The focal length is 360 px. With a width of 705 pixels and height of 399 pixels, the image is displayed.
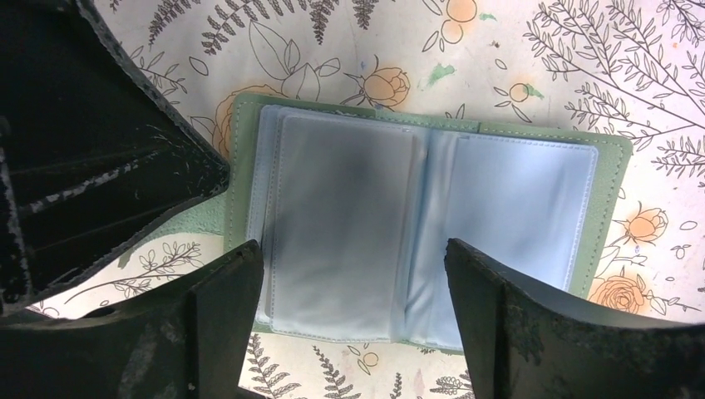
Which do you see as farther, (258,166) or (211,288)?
(258,166)

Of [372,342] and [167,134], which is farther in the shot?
[372,342]

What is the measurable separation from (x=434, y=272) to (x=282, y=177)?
0.247 feet

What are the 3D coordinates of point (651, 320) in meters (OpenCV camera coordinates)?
(0.056, 0.022, 0.067)

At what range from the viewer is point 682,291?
17.7 centimetres

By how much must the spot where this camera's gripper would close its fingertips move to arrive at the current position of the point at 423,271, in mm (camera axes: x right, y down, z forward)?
(30, 11, 4)

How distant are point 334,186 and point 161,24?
9.4cm

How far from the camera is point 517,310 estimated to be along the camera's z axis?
82mm

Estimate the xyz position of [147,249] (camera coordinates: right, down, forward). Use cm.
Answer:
(-9.1, 2.0, 15.6)

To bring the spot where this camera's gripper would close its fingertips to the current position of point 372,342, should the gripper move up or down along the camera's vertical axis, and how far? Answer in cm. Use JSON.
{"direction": "down", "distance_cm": 4.8}

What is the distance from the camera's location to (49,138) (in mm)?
80

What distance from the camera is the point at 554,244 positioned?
149mm

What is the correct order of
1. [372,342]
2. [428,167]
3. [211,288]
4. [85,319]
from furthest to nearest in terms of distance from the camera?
[372,342]
[428,167]
[211,288]
[85,319]

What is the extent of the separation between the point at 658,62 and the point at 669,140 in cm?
3.6

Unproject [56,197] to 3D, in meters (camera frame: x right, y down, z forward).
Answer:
(-0.068, -0.001, 0.080)

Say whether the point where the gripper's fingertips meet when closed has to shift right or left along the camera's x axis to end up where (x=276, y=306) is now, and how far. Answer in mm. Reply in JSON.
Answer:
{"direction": "left", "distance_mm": 34}

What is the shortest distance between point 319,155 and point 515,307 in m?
0.09

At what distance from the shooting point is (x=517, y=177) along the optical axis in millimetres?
143

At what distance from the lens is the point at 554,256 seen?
5.91 inches

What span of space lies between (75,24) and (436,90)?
122 mm

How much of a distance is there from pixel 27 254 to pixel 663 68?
0.23 m

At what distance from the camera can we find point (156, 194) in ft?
0.37

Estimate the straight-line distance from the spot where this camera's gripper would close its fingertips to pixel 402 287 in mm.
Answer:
28

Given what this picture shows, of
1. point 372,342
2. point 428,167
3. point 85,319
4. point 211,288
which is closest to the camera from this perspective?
point 85,319

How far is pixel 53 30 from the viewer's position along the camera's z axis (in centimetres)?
7.2

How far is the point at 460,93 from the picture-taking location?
0.503 feet

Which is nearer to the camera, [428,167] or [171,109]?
[171,109]
